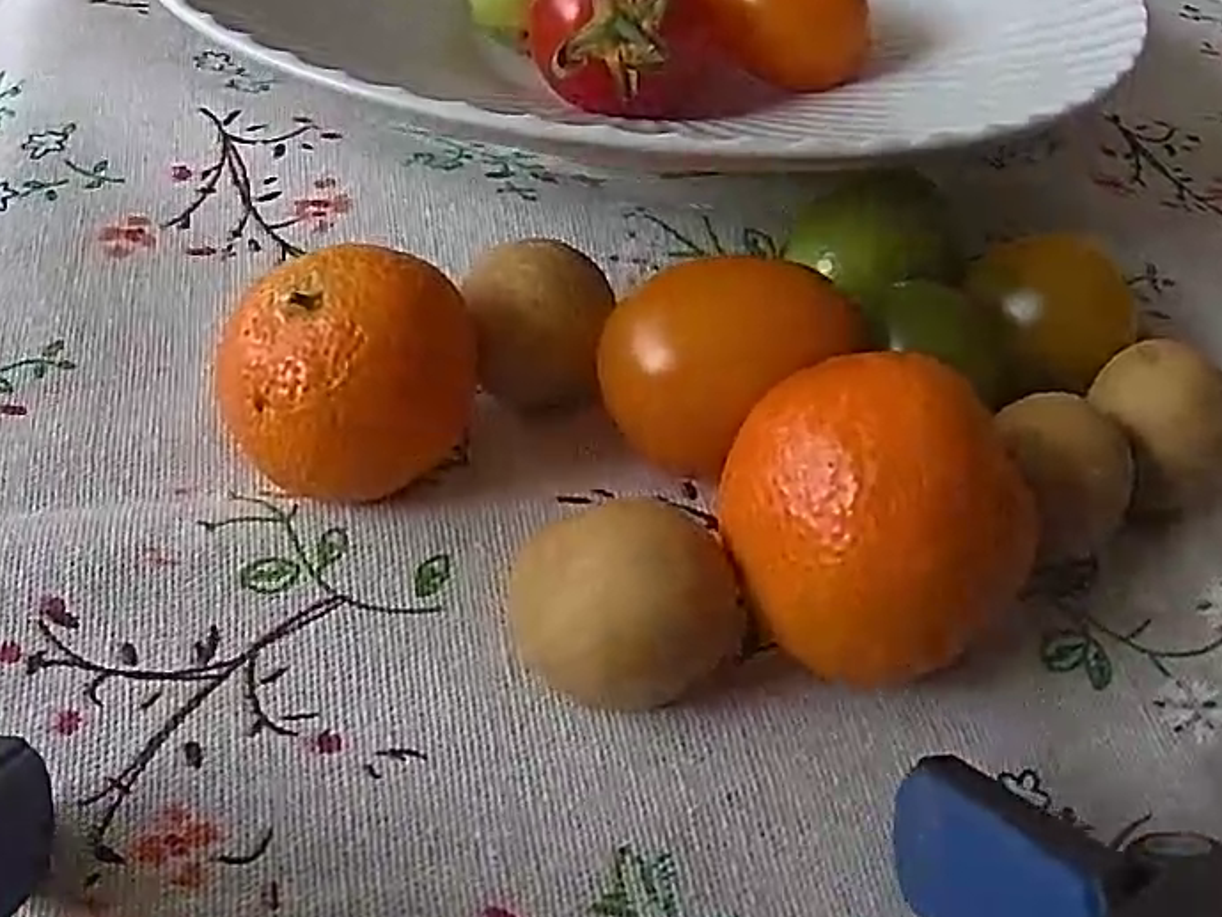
If the camera pans left, will the tangerine seen at x=350, y=350 drift toward the middle of the frame?
yes
Turn the photo upside down with a half-turn. Is the brown round fruit seen at x=536, y=302 then to the right or left of the tangerine seen at x=350, y=350?
left
